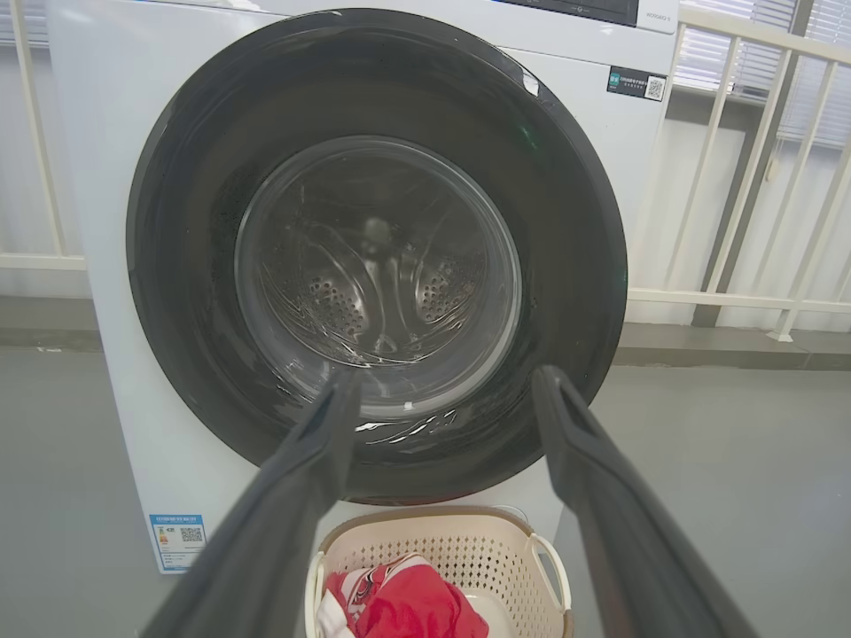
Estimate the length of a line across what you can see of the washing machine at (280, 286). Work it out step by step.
Physical span ~ 56.1 cm
Opposite edges: (90, 286), (626, 286)
Span in pixels = 626 - 90 = 536 px
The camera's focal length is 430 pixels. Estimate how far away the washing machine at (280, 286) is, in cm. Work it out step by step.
Distance = focal length * physical span / span in pixels = 430 * 56.1 / 536 = 45.0 cm
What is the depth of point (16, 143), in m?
1.241
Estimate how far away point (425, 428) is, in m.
0.548
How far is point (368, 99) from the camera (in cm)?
39.7
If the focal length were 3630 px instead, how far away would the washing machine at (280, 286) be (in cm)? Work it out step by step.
Distance = focal length * physical span / span in pixels = 3630 * 56.1 / 536 = 379.9 cm
